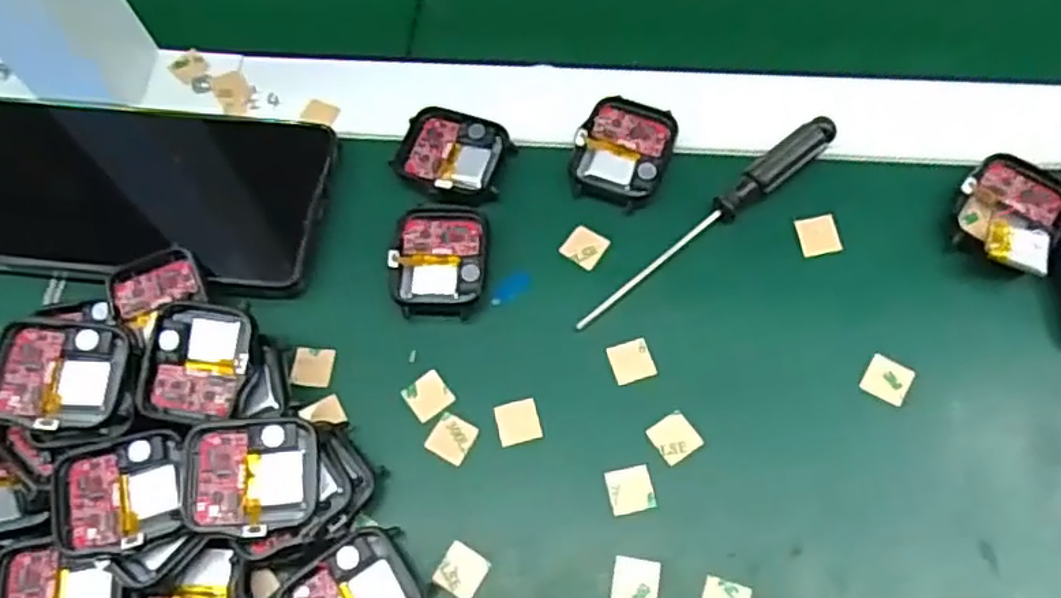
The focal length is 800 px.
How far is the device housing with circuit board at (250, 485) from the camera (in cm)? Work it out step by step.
Edges: (183, 478), (318, 478)
Real size parallel to the image plane ≈ 4.5 cm
Size in the image = 318 − 183 = 135 px
Depth = focal length × real size ÷ size in the image = 800 × 4.5 ÷ 135 = 26.7 cm
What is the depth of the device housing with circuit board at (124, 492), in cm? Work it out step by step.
Edges: (52, 492), (181, 492)
Real size parallel to the image plane ≈ 4.3 cm
Size in the image = 181 − 52 = 129 px
Depth = focal length × real size ÷ size in the image = 800 × 4.3 ÷ 129 = 26.7 cm
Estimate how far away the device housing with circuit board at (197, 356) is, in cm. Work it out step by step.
Edges: (141, 364), (253, 364)
Real size parallel to the image plane ≈ 4.0 cm
Size in the image = 253 − 141 = 112 px
Depth = focal length × real size ÷ size in the image = 800 × 4.0 ÷ 112 = 28.6 cm
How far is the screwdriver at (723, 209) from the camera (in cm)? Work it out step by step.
Edges: (574, 328), (833, 120)
Real size parallel to the image plane ≈ 13.1 cm
Size in the image = √((833 − 574)² + (328 − 120)²) = 332 px
Depth = focal length × real size ÷ size in the image = 800 × 13.1 ÷ 332 = 31.6 cm
